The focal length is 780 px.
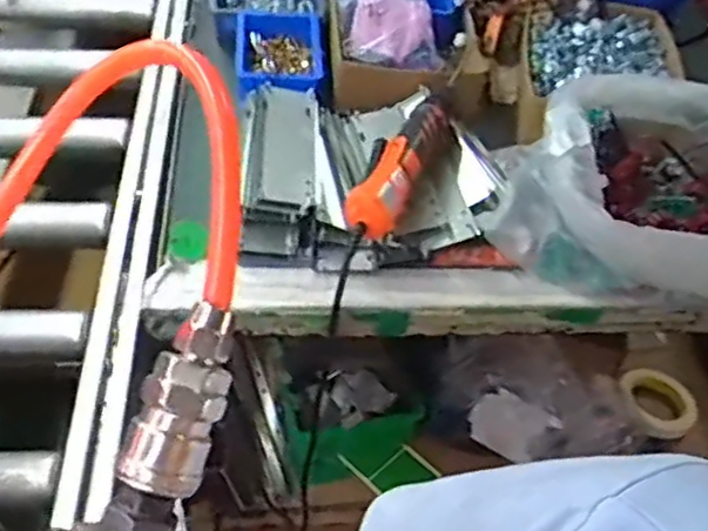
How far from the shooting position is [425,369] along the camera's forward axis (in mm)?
1007

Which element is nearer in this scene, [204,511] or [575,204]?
[575,204]

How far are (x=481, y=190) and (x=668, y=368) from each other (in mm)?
505

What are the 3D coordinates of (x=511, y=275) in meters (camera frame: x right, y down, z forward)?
(0.155, 0.010, 0.766)

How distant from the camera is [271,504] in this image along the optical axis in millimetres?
964

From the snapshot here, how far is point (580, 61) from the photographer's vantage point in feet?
3.111

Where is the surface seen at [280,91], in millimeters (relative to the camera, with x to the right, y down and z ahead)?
(-80, -189, 849)

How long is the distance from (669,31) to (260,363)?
736 millimetres

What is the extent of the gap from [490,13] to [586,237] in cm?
49.7

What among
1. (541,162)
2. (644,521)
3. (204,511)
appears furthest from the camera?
(204,511)

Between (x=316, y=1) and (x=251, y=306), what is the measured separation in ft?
1.671

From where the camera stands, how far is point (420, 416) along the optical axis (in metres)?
1.038

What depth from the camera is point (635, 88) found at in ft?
2.714

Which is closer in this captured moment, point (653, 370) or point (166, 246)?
point (166, 246)

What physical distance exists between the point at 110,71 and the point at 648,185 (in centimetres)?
71.0

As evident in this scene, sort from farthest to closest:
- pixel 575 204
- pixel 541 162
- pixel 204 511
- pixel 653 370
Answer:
pixel 653 370
pixel 204 511
pixel 541 162
pixel 575 204

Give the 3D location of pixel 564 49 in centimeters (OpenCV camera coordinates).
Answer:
(26.2, -26.8, 96.4)

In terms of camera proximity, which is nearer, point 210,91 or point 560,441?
point 210,91

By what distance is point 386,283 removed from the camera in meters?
0.739

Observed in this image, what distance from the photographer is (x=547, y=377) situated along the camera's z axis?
1.028m

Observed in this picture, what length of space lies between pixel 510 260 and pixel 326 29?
42.0 centimetres

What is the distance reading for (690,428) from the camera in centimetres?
106.5

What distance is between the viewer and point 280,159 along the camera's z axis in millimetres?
772
